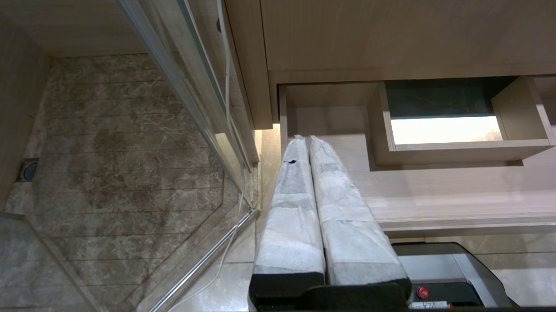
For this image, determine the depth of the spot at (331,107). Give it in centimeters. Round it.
~89 centimeters
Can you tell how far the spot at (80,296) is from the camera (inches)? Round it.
~36 inches
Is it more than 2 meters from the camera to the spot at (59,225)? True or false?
False
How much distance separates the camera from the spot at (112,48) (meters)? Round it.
~1.23 meters
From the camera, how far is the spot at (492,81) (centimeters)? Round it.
~90 centimeters
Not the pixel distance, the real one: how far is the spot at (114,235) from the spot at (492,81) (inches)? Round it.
~52 inches
